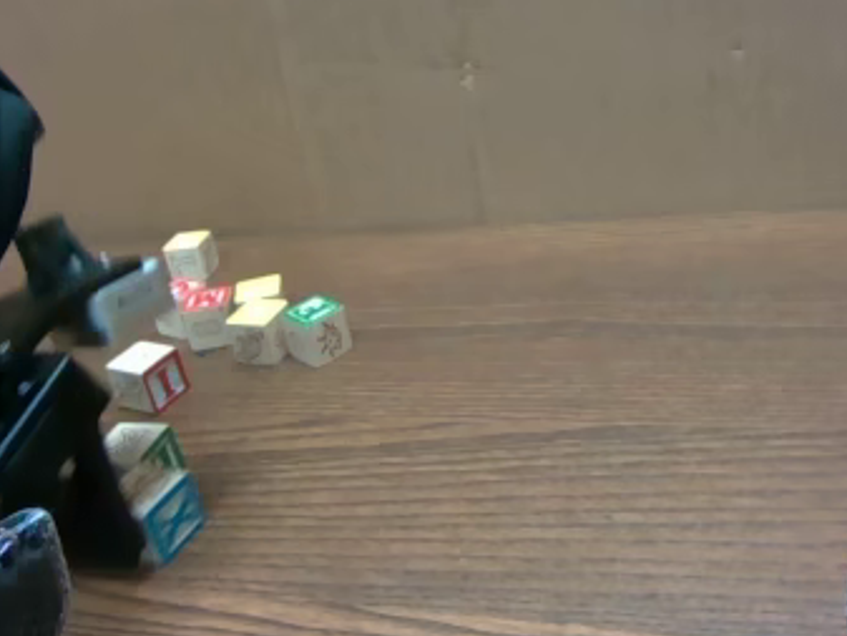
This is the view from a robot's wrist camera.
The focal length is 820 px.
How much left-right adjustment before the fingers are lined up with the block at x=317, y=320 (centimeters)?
8 left
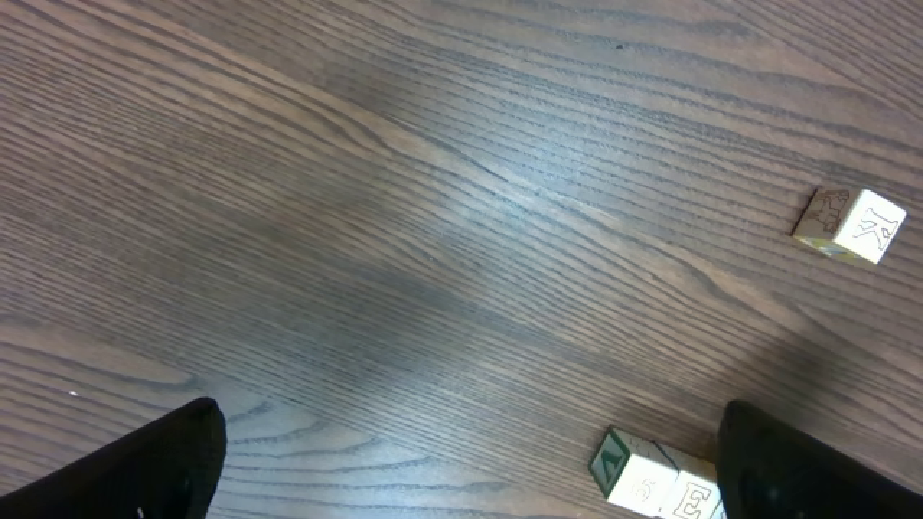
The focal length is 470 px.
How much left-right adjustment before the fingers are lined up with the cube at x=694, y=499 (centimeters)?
13 right
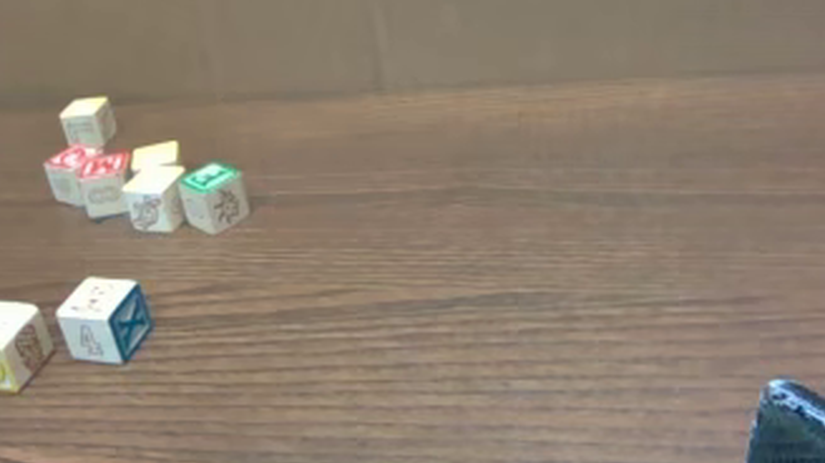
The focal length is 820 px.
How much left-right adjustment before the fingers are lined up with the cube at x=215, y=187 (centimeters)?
8 left
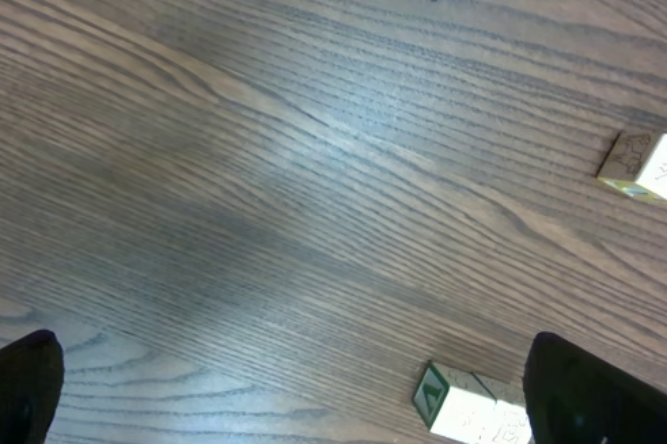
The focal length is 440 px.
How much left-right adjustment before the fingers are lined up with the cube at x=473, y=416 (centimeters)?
11 right
